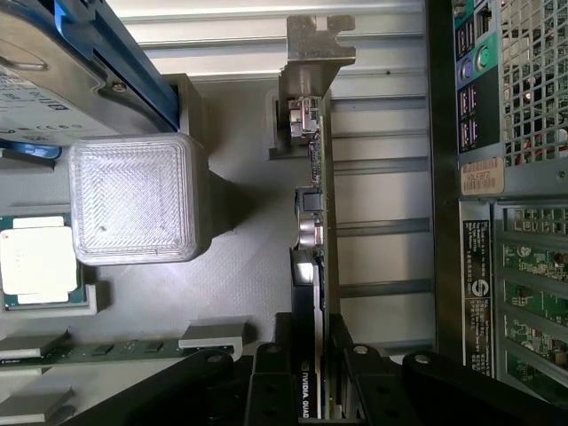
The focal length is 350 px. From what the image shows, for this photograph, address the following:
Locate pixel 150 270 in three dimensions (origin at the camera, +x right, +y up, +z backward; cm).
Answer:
(-8.1, -3.2, -21.2)

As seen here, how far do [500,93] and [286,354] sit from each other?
0.154 metres

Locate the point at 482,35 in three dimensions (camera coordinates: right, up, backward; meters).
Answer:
(0.100, 0.092, -0.176)

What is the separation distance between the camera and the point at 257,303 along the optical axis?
216 mm

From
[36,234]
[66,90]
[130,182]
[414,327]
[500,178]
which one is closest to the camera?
[130,182]

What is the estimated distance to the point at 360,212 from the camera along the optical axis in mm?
222

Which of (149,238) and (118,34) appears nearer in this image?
(149,238)

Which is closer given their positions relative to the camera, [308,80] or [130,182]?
[130,182]

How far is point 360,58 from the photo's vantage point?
8.67 inches

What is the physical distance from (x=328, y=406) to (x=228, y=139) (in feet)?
0.497

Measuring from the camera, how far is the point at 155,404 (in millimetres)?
83

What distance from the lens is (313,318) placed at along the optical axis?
0.150m

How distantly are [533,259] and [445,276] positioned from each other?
0.150 ft

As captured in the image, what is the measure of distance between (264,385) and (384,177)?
16.4cm

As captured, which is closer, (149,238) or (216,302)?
(149,238)

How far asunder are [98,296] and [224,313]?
74mm

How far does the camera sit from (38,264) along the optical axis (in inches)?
7.72

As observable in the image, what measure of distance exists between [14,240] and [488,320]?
0.278m

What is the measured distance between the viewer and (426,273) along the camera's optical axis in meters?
0.223

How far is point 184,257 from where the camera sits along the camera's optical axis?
0.258 ft

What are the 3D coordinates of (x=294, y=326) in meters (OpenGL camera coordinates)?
(0.004, -0.046, -0.148)

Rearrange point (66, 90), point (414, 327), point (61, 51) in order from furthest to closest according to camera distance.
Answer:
point (414, 327) → point (66, 90) → point (61, 51)

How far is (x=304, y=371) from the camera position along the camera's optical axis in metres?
0.149
